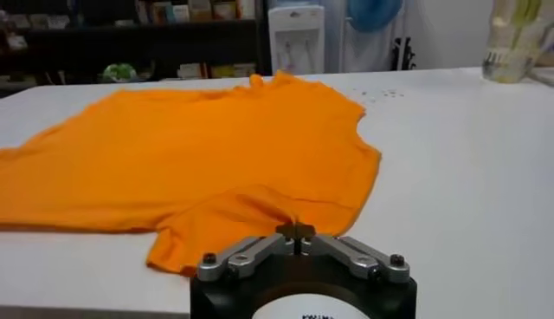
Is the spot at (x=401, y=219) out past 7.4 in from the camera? Yes
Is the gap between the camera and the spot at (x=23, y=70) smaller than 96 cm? No
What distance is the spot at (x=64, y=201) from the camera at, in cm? From the lens, the spot at (x=64, y=201) is about 31.7 cm away.
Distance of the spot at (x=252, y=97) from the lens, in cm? In camera coordinates, the spot at (x=252, y=97) has a depth of 56.6 cm.
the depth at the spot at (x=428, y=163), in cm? In this image, the depth of the spot at (x=428, y=163) is roughly 33.8 cm.
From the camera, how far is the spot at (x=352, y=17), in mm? The depth of the spot at (x=352, y=17) is 1513 mm.
